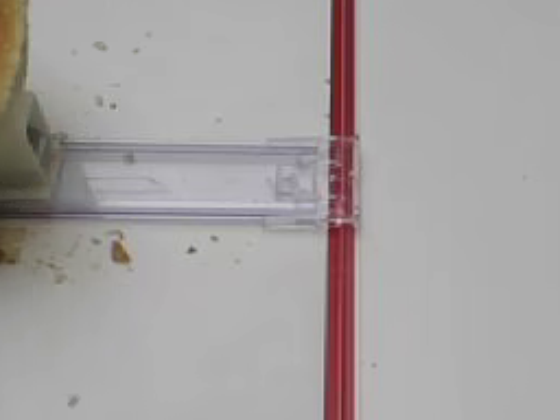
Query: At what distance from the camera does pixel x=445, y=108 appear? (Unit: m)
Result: The depth is 0.43 m.
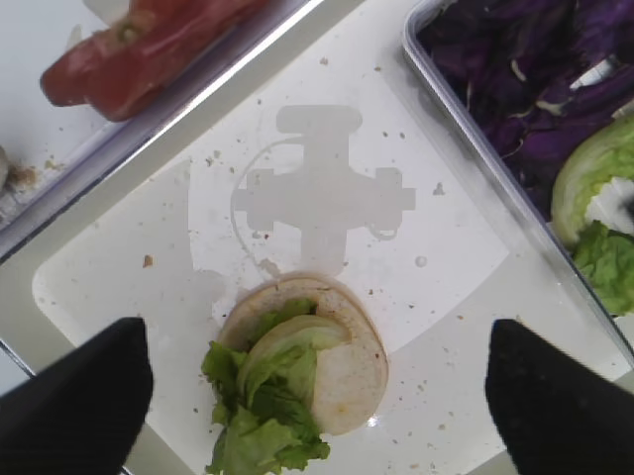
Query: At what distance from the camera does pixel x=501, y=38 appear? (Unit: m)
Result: The depth is 0.20 m.
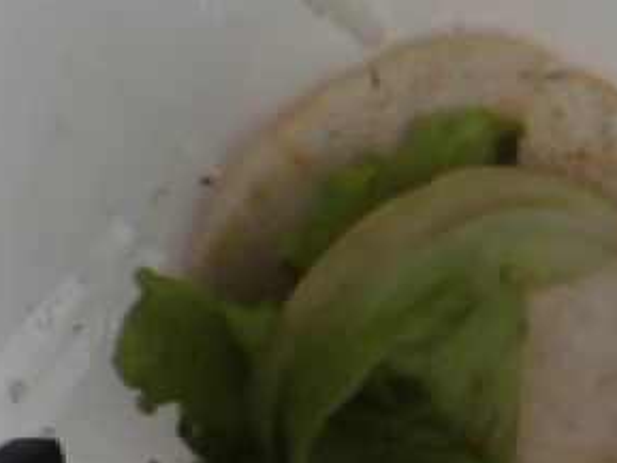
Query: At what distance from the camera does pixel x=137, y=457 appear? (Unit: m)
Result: The depth is 0.19 m.
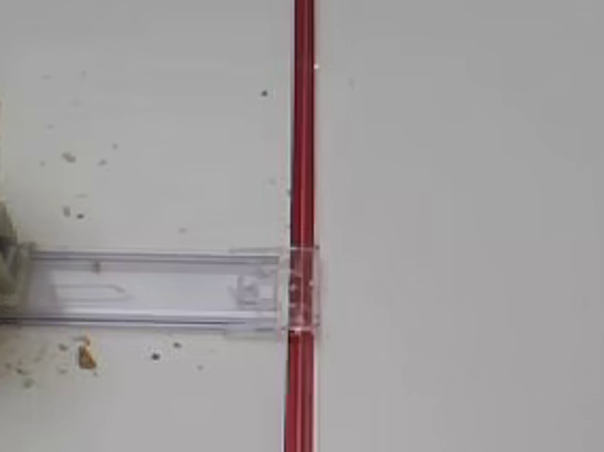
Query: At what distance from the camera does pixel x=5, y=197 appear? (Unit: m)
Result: The depth is 0.44 m.
